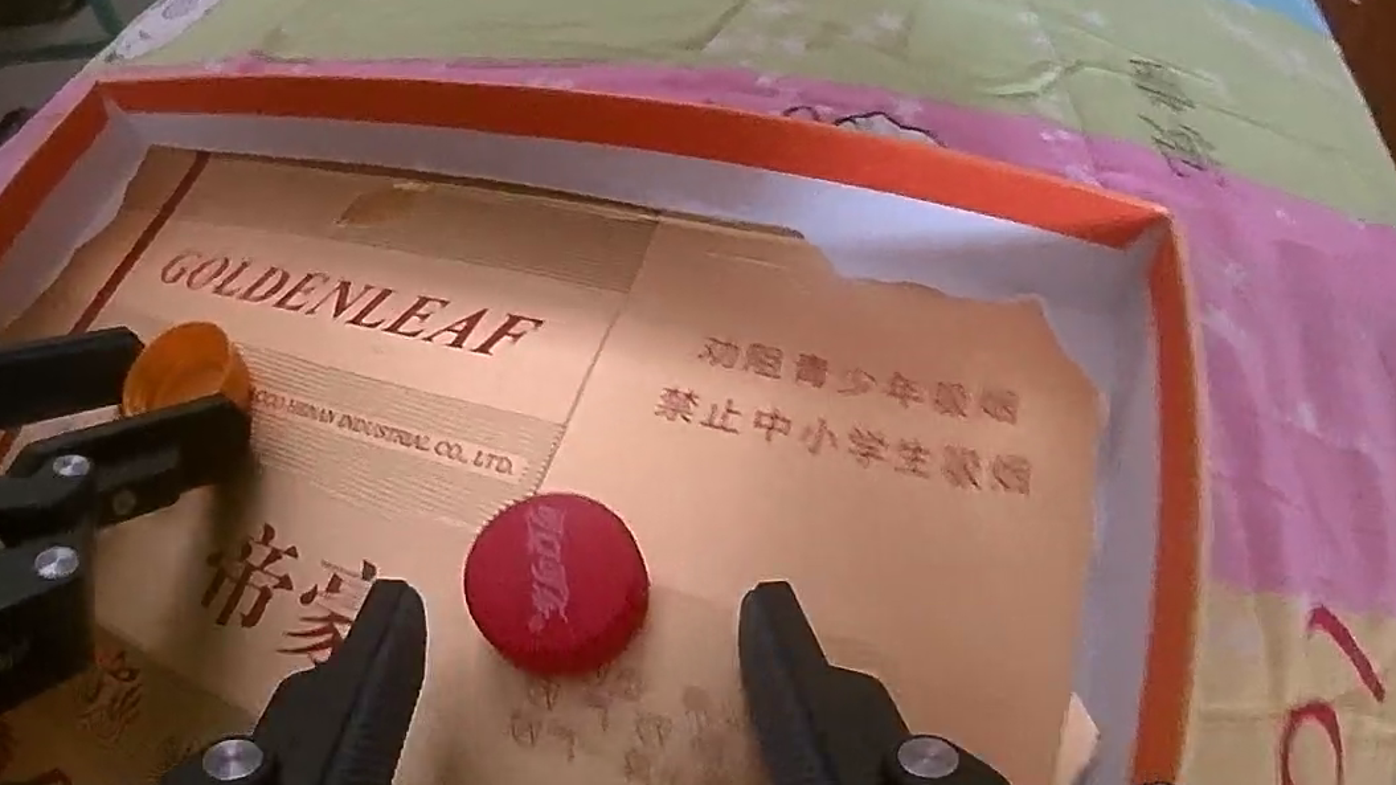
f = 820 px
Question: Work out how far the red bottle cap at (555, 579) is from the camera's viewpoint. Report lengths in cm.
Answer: 12.6

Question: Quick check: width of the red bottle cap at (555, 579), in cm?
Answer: 3.0

